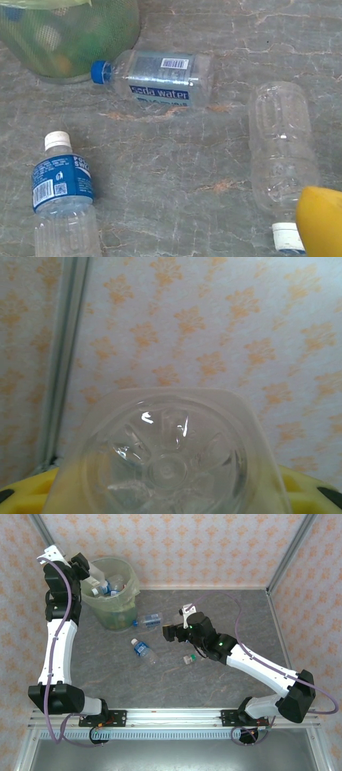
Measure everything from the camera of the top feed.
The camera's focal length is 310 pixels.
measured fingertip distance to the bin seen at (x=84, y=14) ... 31.4 cm
